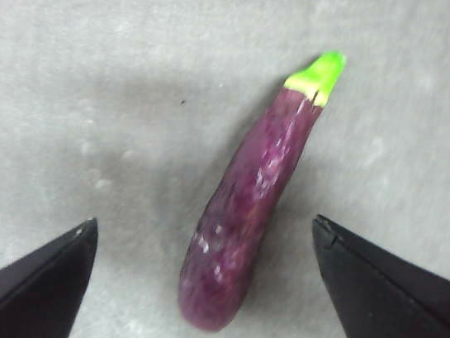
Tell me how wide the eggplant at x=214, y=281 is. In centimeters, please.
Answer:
Approximately 3.3 cm.
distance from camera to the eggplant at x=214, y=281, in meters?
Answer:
0.205 m, roughly.
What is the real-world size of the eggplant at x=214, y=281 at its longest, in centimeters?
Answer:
15.7 cm, roughly.
